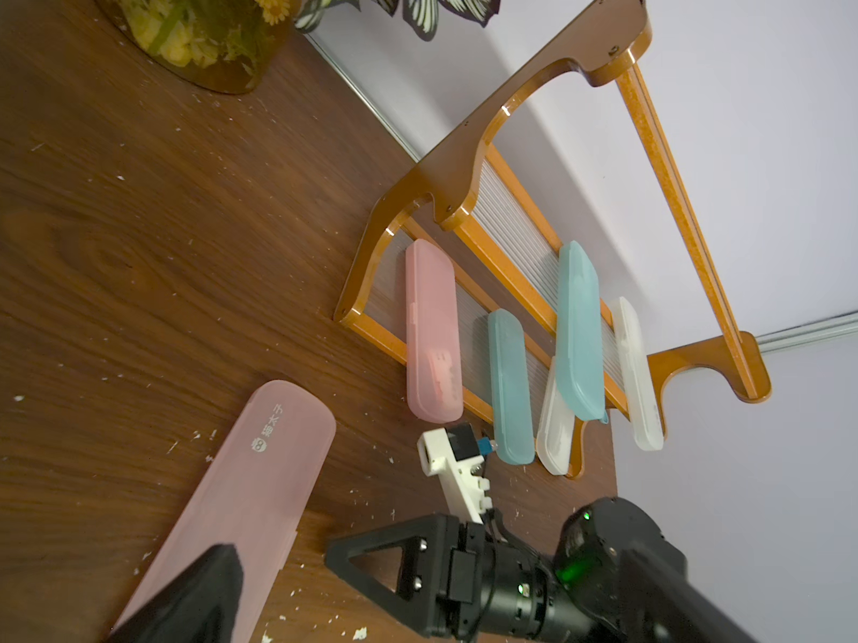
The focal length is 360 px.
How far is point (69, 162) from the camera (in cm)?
25.2
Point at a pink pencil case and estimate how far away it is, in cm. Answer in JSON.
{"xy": [434, 340], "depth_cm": 42.5}
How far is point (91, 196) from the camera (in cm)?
25.6
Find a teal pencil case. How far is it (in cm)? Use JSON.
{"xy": [512, 411], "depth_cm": 51.2}
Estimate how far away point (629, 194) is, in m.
0.591
